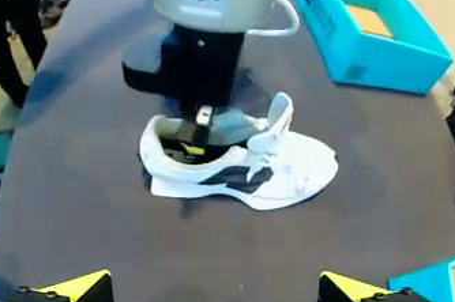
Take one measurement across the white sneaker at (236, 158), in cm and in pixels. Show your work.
True span ≈ 25.6 cm
Endpoints: (150, 175), (322, 142)
Apparent span = √((322 - 150)² + (175 - 142)²) = 175 px
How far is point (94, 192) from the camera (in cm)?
41.4
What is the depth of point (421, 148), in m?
0.51
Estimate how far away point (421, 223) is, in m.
0.43
